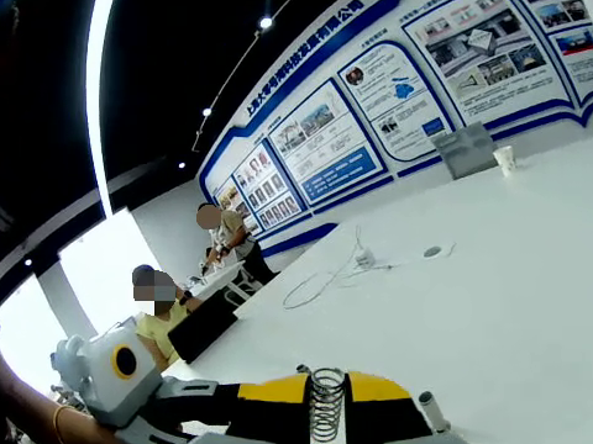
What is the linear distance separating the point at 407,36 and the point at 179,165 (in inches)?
160.66

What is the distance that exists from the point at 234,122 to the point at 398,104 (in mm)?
2352

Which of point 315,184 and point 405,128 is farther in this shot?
point 315,184

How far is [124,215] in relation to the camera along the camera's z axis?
4049 mm

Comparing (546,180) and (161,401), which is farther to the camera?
(546,180)

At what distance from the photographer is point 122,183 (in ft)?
12.314

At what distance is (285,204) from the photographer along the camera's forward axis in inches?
139.78

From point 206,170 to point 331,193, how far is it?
107.67 inches

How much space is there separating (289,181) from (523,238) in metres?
3.072

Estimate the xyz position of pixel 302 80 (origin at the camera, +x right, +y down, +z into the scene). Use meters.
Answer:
(0.016, -1.494, 2.452)

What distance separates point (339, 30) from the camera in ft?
6.264

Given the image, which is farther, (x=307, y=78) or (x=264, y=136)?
(x=264, y=136)

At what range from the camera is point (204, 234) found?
191.59 inches

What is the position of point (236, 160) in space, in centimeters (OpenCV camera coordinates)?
(-92.4, -94.1, 384.0)

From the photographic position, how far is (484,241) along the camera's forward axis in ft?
1.257

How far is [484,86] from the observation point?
53.97 inches

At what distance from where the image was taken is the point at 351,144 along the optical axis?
2.452m

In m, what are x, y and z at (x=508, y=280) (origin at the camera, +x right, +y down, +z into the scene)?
(0.281, 0.071, 0.255)

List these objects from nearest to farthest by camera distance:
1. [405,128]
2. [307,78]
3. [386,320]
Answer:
[386,320] → [405,128] → [307,78]

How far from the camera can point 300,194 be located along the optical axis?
10.717 ft

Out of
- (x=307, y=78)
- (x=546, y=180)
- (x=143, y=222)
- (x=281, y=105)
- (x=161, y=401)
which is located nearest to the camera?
(x=161, y=401)

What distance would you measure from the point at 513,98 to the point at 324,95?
1.732m

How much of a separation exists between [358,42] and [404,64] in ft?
1.539
